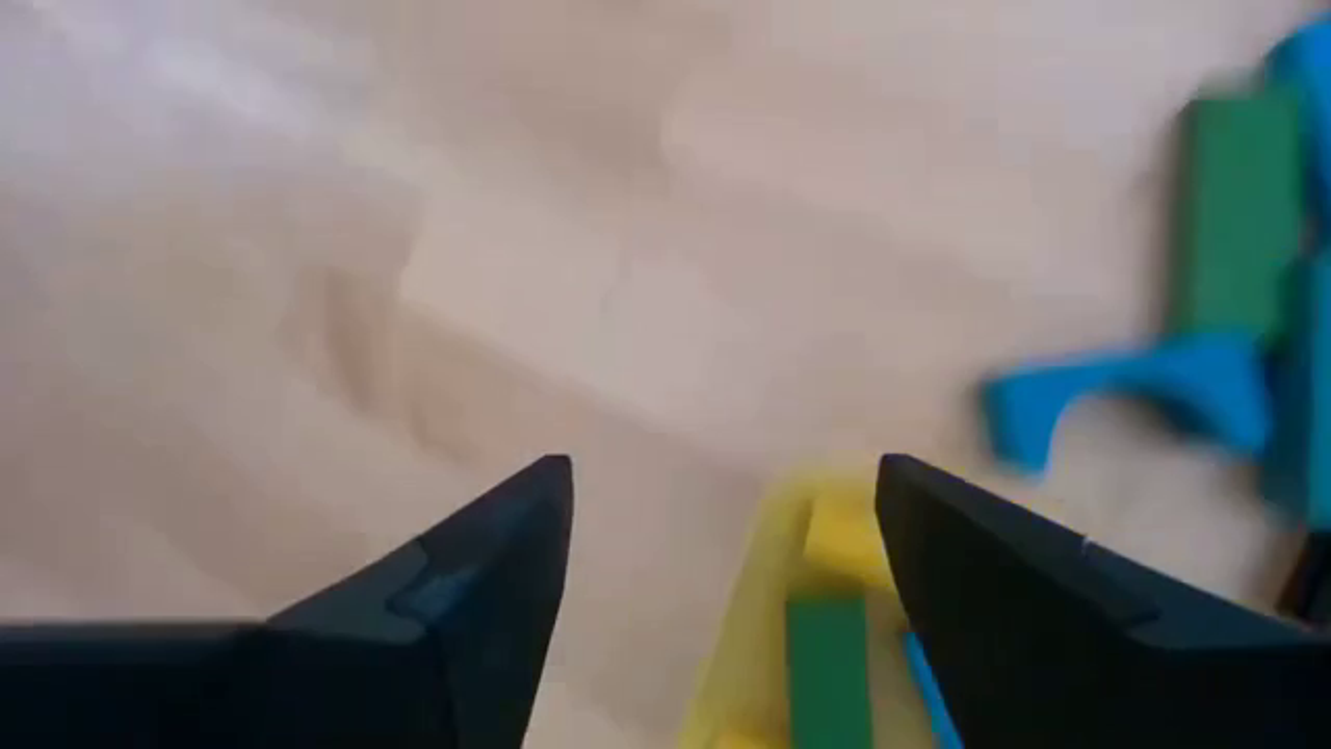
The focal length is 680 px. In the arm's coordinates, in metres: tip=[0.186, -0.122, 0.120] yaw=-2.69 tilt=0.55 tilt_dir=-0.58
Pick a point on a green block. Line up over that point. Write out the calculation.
Green block: at (824, 621)
Where the gripper would land: (804, 462)
Error right in the image ≈ 0.008 m
Error up in the image ≈ -0.048 m
Image right, in the arm's axes = (cos(yaw), sin(yaw)) = (cos(-2.69), sin(-2.69)) = (-0.900, -0.436)
Image up, in the arm's axes = (-sin(yaw), cos(yaw)) = (0.436, -0.900)
Move = error right × image right + error up × image up = 0.008 × (-0.900, -0.436) + (-0.048) × (0.436, -0.900) = (-0.028, 0.040) m
Target = tip + move = (0.186, -0.122) + (-0.028, 0.040) = (0.158, -0.082) m
Distance to move = √((-0.028)² + 0.040²) = 0.049 m
Lined up to begin with (within 0.02 m)? 0.049 ≥ 0.02, so no
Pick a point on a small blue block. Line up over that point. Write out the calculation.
Small blue block: at (1296, 469)
Where the gripper would land: (804, 462)
Error right in the image ≈ 0.128 m
Error up in the image ≈ 0.000 m
Image right, in the arm's axes = (cos(yaw), sin(yaw)) = (cos(-2.69), sin(-2.69)) = (-0.900, -0.436)
Image up, in the arm's axes = (-sin(yaw), cos(yaw)) = (0.436, -0.900)
Move = error right × image right + error up × image up = 0.128 × (-0.900, -0.436) + 0.000 × (0.436, -0.900) = (-0.115, -0.056) m
Target = tip + move = (0.186, -0.122) + (-0.115, -0.056) = (0.071, -0.178) m
Distance to move = √((-0.115)² + (-0.056)²) = 0.128 m
Lined up to begin with (within 0.02 m)? 0.128 ≥ 0.02, so no
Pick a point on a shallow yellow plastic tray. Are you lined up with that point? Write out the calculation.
Shallow yellow plastic tray: at (737, 716)
Where the gripper would land: (804, 462)
Error right in the image ≈ -0.023 m
Error up in the image ≈ -0.086 m
Image right, in the arm's axes = (cos(yaw), sin(yaw)) = (cos(-2.69), sin(-2.69)) = (-0.900, -0.436)
Image up, in the arm's axes = (-sin(yaw), cos(yaw)) = (0.436, -0.900)
Move = error right × image right + error up × image up = -0.023 × (-0.900, -0.436) + (-0.086) × (0.436, -0.900) = (-0.017, 0.087) m
Target = tip + move = (0.186, -0.122) + (-0.017, 0.087) = (0.169, -0.035) m
Distance to move = √((-0.017)² + 0.087²) = 0.089 m
Lined up (within 0.02 m)? 0.089 ≥ 0.02, so no
